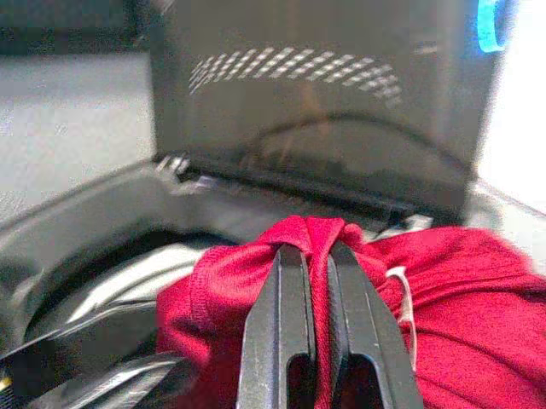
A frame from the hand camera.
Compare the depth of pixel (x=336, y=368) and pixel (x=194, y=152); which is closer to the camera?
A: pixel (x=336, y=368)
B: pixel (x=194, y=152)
A: pixel (x=336, y=368)
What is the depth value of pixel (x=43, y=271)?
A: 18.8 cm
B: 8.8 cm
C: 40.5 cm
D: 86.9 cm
C: 40.5 cm
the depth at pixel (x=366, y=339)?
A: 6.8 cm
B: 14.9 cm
A: 6.8 cm
